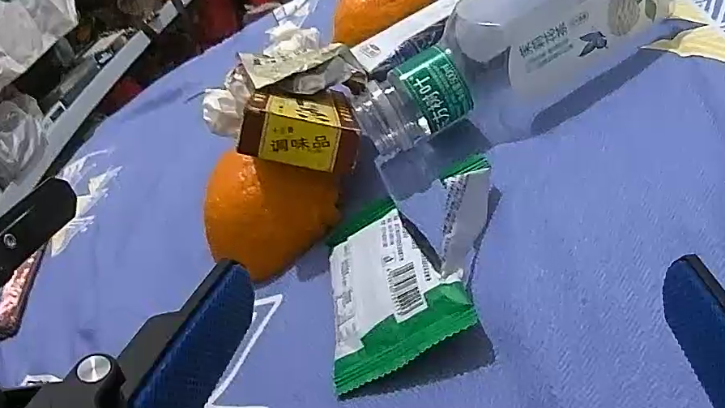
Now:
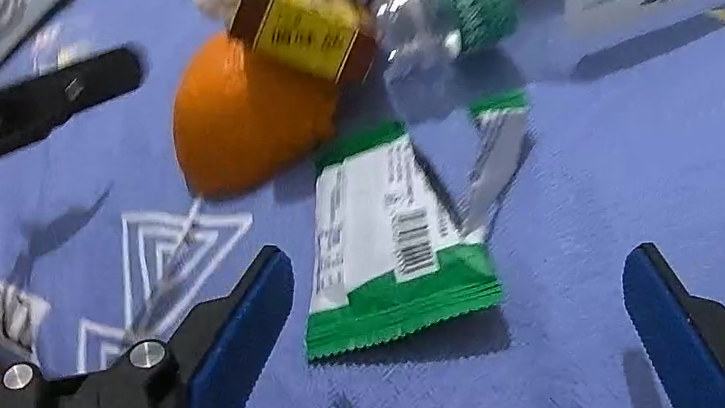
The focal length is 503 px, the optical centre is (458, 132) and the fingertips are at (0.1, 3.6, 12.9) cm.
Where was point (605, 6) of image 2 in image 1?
[547, 65]
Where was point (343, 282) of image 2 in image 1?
[356, 331]
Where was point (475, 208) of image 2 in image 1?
[451, 254]
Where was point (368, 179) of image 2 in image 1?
[368, 248]
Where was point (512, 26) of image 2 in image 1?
[470, 102]
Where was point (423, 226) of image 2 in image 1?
[411, 276]
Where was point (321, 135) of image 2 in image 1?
[329, 219]
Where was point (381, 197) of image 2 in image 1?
[379, 260]
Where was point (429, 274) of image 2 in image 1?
[421, 312]
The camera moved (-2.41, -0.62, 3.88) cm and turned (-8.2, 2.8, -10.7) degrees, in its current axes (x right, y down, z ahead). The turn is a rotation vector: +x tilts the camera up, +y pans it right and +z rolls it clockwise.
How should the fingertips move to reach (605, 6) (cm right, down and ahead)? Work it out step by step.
In image 1: (547, 65)
Lens distortion: too large to triangulate
Depth ≈ 21.9 cm
Right of the camera ≈ 6.7 cm
Down from the camera ≈ -5.8 cm
Offset = (right, down, depth) − fingertips = (6.7, -5.8, 21.9) − (0.1, 3.6, 12.9) = (6.6, -9.4, 9.0) cm
Would closing now pinch that exact spot? no
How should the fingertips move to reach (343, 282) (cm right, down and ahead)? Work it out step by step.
In image 1: (356, 331)
Lens distortion: too large to triangulate
Depth ≈ 15.6 cm
Right of the camera ≈ -3.8 cm
Down from the camera ≈ 4.9 cm
Offset = (right, down, depth) − fingertips = (-3.8, 4.9, 15.6) − (0.1, 3.6, 12.9) = (-3.9, 1.3, 2.7) cm
Would closing now pinch that exact spot? no
